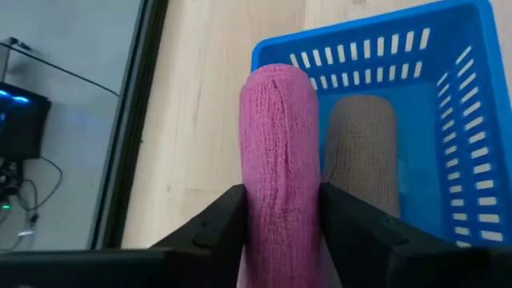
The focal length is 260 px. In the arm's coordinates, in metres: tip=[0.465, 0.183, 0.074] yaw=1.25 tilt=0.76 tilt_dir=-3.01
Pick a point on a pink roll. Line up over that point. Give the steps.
Pink roll: pixel (279, 161)
Going straight down, the gripper lands at: (282, 192)
Gap right in the image: about 0.006 m
Gap up in the image: about 0.008 m
Image right, in the arm's axes = (cos(yaw), sin(yaw)) = (cos(1.25), sin(1.25)) = (0.315, 0.949)
Image up, in the arm's axes = (-sin(yaw), cos(yaw)) = (-0.949, 0.315)
Move = gap right * image right + gap up * image up = 0.006 * (0.315, 0.949) + 0.008 * (-0.949, 0.315) = (-0.006, 0.008) m
New position = tip + move = (0.465, 0.183) + (-0.006, 0.008) = (0.459, 0.191) m
Distance to move = sqrt((-0.006)^2 + 0.008^2) = 0.010 m
Lined up to begin with (within 0.02 m)? 0.010 < 0.02, so yes
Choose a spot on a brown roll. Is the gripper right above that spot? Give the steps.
Brown roll: pixel (362, 152)
Going straight down, the gripper lands at: (282, 192)
Gap right in the image: about 0.033 m
Gap up in the image: about 0.021 m
Image right, in the arm's axes = (cos(yaw), sin(yaw)) = (cos(1.25), sin(1.25)) = (0.315, 0.949)
Image up, in the arm's axes = (-sin(yaw), cos(yaw)) = (-0.949, 0.315)
Move = gap right * image right + gap up * image up = 0.033 * (0.315, 0.949) + 0.021 * (-0.949, 0.315) = (-0.010, 0.038) m
New position = tip + move = (0.465, 0.183) + (-0.010, 0.038) = (0.455, 0.221) m
Distance to move = sqrt((-0.010)^2 + 0.038^2) = 0.039 m
Lined up (within 0.02 m)? 0.039 >= 0.02, so no
